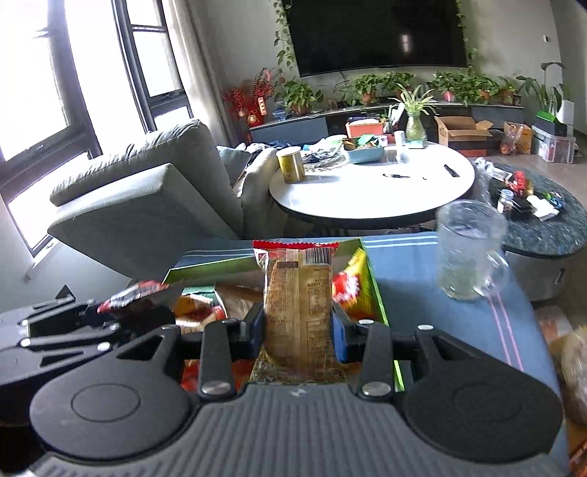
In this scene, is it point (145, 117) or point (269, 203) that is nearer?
point (269, 203)

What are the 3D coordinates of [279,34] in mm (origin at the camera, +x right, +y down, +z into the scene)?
(-148, -1805, 1834)

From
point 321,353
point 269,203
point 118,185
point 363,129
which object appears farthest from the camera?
point 363,129

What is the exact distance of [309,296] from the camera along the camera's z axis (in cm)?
12.4

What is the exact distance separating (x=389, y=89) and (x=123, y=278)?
7.714 feet

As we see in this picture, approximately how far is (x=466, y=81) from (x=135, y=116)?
2.637 meters

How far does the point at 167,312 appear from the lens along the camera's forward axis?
0.505 feet

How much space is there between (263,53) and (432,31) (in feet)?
5.012

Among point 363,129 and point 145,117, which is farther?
point 145,117

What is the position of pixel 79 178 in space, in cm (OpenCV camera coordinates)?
(-58.7, -17.9, 54.6)

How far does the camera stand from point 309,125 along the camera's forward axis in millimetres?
2125

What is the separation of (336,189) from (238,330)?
779 mm

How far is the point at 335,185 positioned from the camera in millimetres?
853

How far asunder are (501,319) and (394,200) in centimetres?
50.3

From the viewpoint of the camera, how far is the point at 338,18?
1689mm

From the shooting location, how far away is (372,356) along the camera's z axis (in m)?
0.071

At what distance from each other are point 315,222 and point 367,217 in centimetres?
14.7

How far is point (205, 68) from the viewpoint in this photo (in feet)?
6.205

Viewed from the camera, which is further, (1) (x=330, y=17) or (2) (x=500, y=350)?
(1) (x=330, y=17)

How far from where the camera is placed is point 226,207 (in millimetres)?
703

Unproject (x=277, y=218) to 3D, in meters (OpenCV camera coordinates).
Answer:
(-0.067, -0.091, 0.957)

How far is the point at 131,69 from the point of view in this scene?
1.312 metres

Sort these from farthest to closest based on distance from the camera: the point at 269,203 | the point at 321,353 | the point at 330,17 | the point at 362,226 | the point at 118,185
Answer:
the point at 330,17 > the point at 269,203 > the point at 362,226 > the point at 118,185 > the point at 321,353
